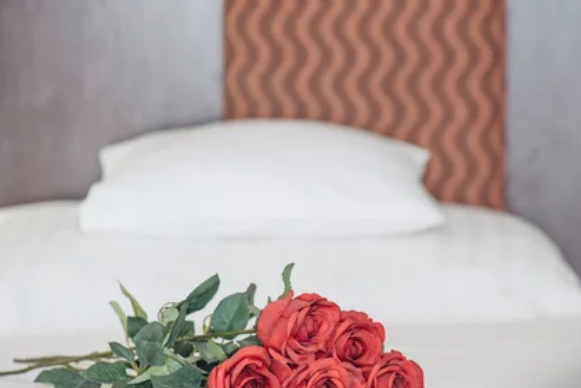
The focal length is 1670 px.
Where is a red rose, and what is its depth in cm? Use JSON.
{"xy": [298, 326], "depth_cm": 182.2}
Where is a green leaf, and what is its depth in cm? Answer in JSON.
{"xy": [179, 385], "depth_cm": 182.1}
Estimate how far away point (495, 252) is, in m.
2.579
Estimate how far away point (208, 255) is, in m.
2.500
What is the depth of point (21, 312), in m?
2.410
